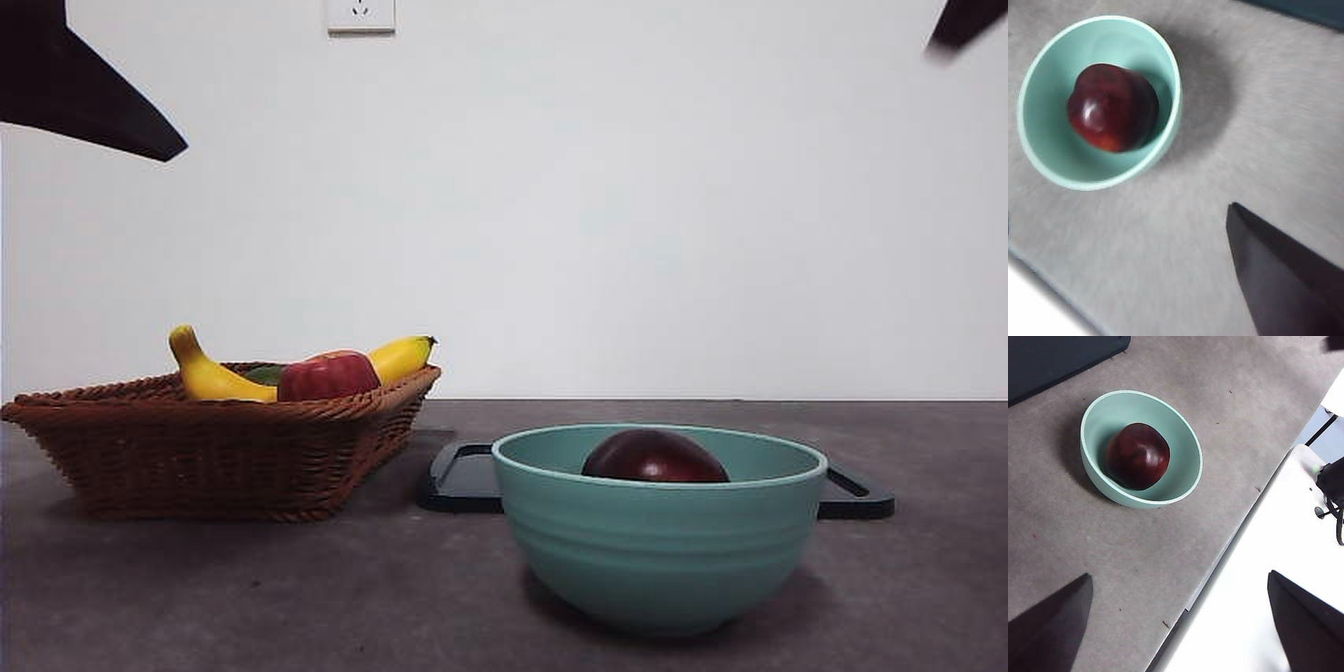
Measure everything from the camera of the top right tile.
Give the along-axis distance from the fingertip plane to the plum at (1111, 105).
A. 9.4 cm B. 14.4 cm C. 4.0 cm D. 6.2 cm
B
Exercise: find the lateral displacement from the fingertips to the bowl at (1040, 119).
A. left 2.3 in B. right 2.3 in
A
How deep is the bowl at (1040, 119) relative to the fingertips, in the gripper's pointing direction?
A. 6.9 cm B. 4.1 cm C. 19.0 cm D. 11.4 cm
C
